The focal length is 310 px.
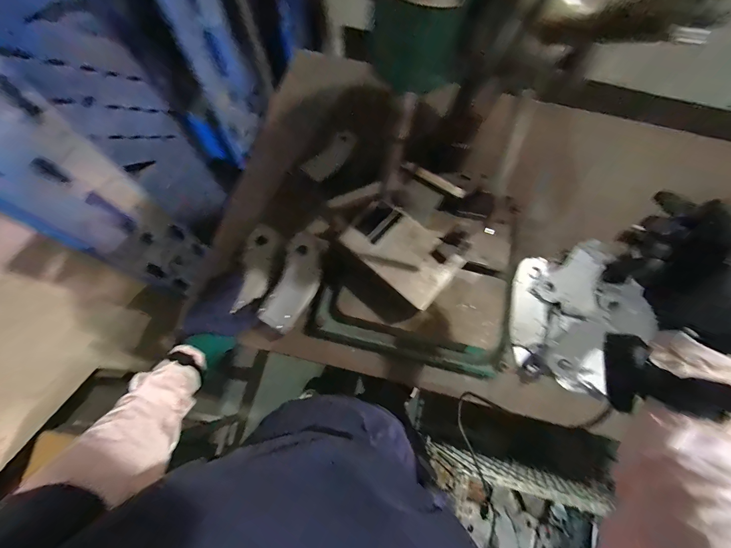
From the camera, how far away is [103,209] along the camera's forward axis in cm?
58.0

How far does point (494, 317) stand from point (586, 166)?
0.454 meters

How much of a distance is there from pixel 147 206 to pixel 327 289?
0.420 m

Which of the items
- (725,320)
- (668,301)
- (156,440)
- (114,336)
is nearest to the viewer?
(725,320)

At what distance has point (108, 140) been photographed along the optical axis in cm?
64.0

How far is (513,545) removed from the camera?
3.251 feet

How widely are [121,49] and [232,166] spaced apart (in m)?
0.381

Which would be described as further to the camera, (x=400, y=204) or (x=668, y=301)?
(x=400, y=204)

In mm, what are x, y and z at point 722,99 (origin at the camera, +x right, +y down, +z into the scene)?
(1164, -570, 1008)

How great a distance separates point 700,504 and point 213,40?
1007 millimetres

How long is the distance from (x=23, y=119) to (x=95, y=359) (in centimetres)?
67.0

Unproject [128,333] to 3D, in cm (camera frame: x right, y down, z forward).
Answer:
(-69.5, 17.5, 90.6)

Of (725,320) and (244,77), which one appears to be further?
(244,77)

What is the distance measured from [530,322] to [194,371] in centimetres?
61.7

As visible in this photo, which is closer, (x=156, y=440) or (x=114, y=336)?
(x=156, y=440)

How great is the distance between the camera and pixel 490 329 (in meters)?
0.562

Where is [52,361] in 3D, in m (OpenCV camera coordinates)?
(-0.727, 0.205, 0.720)

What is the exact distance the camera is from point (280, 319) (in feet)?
1.814

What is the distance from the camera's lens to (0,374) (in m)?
0.613

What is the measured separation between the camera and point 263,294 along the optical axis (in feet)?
1.893

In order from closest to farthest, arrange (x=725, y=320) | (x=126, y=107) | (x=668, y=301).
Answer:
1. (x=725, y=320)
2. (x=668, y=301)
3. (x=126, y=107)

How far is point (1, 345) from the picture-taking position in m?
0.598

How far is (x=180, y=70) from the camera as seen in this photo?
748 millimetres
